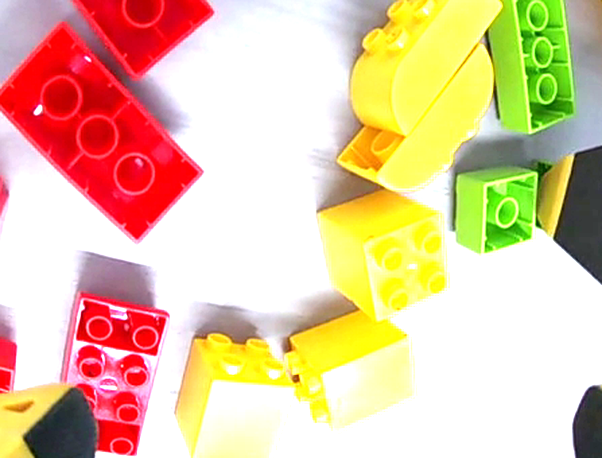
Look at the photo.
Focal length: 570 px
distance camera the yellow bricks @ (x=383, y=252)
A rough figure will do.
187 millimetres.
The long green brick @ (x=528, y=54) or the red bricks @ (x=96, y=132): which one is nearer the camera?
The red bricks are nearer.
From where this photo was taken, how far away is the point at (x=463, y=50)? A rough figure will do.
Somewhere near 189 millimetres.
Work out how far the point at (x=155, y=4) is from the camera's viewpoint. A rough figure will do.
Close to 157 millimetres.
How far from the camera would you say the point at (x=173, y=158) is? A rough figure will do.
Roughly 170 millimetres from the viewpoint.
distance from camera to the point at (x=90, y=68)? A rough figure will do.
About 153 millimetres.
